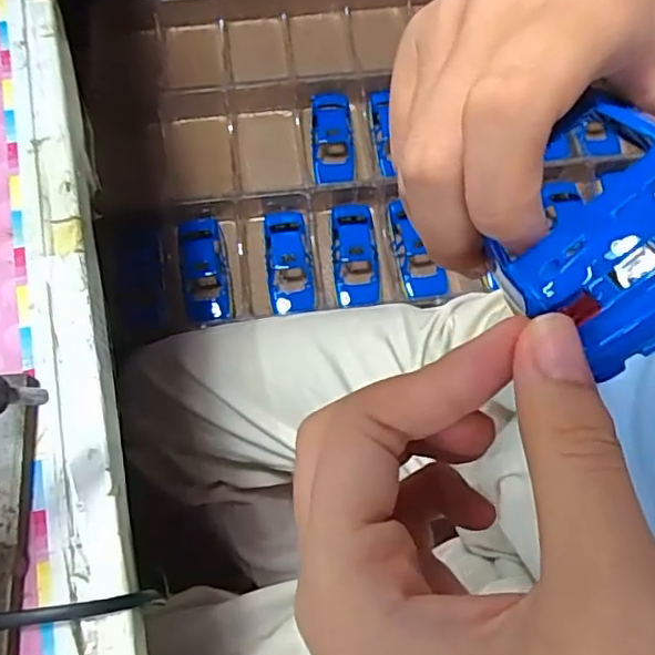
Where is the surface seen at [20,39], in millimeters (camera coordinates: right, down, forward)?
(-162, -152, 335)

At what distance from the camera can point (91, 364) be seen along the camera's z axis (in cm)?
27.5

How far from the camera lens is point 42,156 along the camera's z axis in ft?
1.01

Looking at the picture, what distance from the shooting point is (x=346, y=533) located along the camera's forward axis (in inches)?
4.50

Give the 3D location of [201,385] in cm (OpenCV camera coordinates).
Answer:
(-11.5, 5.3, 57.6)

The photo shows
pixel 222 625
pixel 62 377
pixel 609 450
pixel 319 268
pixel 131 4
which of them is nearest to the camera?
pixel 609 450

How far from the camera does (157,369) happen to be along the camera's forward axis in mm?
587

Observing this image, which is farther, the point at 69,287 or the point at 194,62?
the point at 194,62

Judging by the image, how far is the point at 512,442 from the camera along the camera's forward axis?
1.294 ft

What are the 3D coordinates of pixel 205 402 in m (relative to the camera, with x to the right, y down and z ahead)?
(-0.112, 0.069, 0.579)

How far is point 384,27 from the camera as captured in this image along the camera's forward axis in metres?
0.88

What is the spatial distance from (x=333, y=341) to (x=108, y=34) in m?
0.57

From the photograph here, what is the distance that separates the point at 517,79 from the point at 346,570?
92mm

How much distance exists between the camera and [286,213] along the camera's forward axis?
71.5cm

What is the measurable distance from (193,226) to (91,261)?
428 mm

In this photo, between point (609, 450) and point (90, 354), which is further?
point (90, 354)

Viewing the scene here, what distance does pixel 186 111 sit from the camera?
0.77 m

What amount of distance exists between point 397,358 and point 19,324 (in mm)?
286

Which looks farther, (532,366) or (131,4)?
(131,4)

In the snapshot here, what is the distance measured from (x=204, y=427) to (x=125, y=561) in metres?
0.35

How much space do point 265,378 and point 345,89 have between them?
16.12 inches

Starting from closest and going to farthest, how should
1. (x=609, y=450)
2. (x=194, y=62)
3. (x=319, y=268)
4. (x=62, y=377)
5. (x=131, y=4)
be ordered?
(x=609, y=450) → (x=62, y=377) → (x=319, y=268) → (x=131, y=4) → (x=194, y=62)

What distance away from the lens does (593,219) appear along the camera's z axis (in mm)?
124
